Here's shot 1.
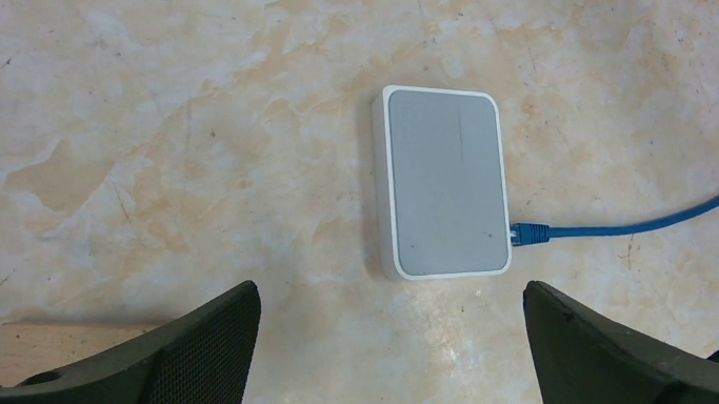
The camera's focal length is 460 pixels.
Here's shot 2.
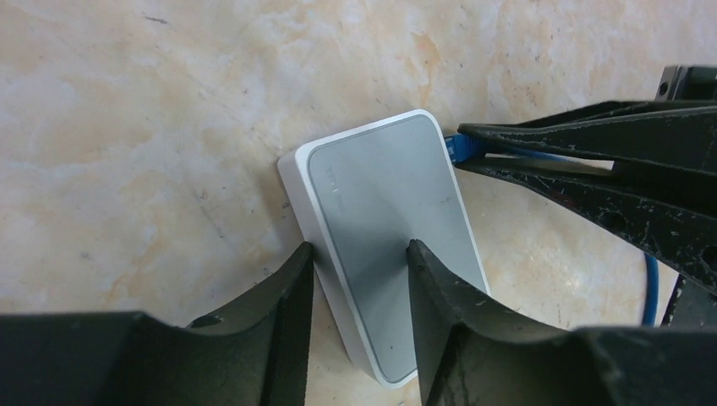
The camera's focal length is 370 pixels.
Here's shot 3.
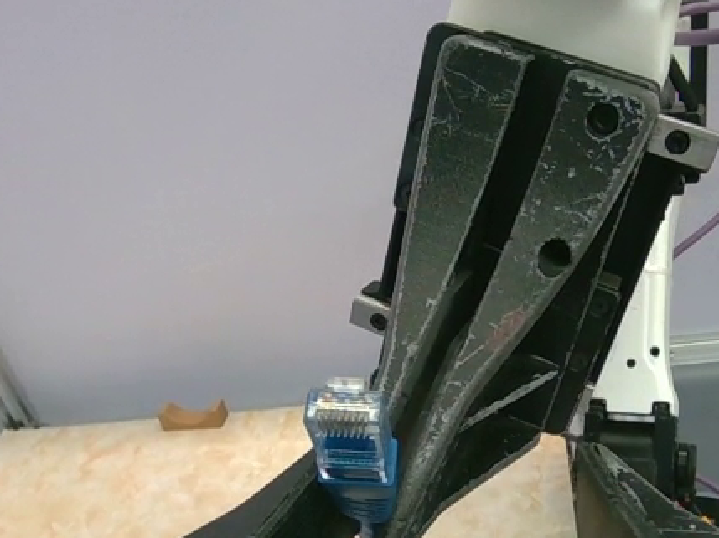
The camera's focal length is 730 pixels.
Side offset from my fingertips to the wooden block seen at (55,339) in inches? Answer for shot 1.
Left: 5.5 in
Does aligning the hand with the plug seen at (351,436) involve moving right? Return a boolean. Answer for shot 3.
False
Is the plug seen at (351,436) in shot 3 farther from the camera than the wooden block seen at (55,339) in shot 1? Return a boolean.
False
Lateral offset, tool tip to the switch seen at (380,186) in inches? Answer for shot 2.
Right: 0.3 in
